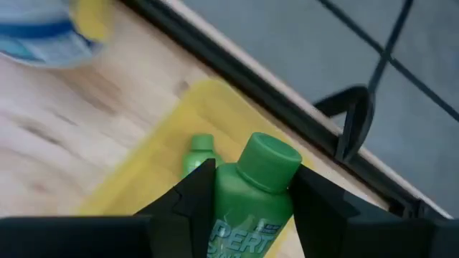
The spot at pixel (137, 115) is 0.0 centimetres above the table.
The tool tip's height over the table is 12.8 centimetres.
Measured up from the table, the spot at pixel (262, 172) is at 15.4 centimetres.
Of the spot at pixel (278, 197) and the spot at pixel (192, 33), the spot at pixel (278, 197) is higher.
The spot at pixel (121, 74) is 0.0 centimetres above the table.
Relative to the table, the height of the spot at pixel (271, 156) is 15.8 centimetres.
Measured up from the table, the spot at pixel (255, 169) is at 15.2 centimetres.
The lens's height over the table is 23.1 centimetres.
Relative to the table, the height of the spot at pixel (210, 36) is 1.9 centimetres.
